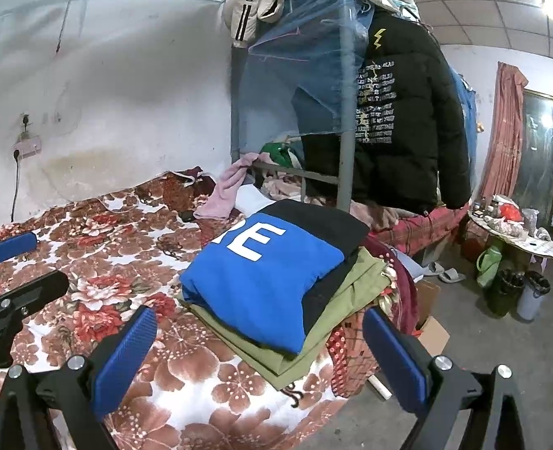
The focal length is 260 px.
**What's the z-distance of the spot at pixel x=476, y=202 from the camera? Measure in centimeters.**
181.7 cm

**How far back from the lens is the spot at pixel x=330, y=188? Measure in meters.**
0.898 m

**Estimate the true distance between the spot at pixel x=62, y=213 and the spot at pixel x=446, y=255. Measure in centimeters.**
282.4 cm

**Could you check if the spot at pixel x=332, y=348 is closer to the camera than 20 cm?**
no

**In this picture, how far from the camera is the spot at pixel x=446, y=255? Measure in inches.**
76.7 in

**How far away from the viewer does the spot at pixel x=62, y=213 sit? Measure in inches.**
36.9 in

